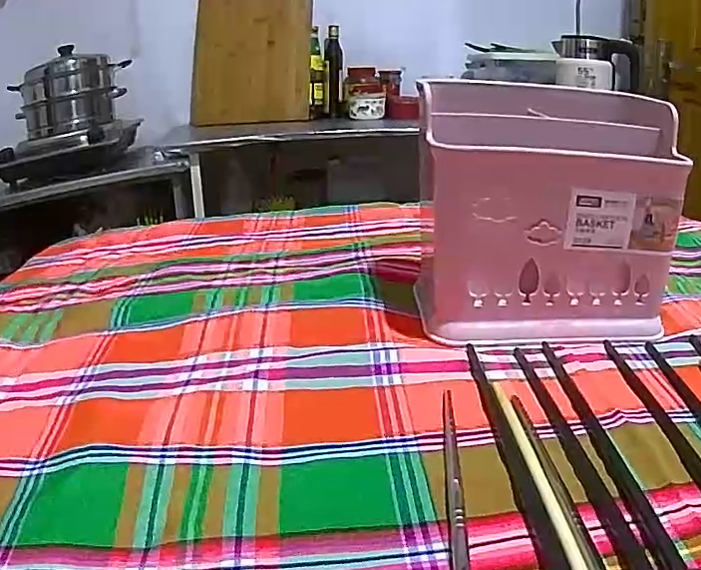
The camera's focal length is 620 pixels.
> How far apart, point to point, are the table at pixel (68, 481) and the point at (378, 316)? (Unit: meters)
0.193 meters
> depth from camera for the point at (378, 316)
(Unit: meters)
0.351 meters
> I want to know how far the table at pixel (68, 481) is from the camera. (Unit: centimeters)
22.6 centimeters
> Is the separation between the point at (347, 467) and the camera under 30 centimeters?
yes
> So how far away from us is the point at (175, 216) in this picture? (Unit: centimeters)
130.9 centimeters
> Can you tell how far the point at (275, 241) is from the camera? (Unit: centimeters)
55.5 centimeters
